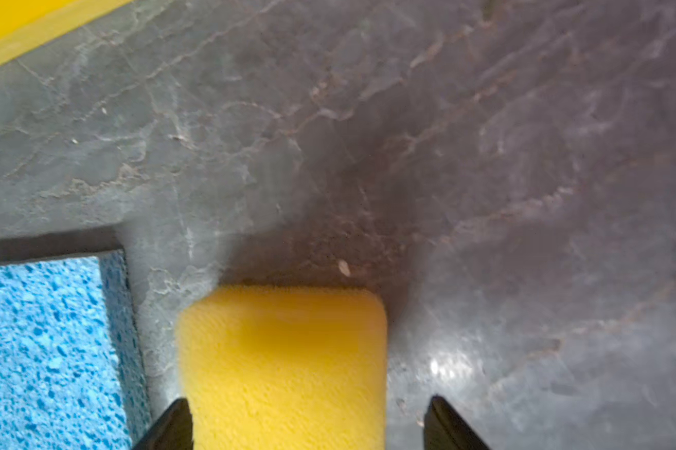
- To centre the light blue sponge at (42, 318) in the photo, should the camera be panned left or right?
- Left
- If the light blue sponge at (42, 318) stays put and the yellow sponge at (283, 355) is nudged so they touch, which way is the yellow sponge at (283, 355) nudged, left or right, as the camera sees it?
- Left
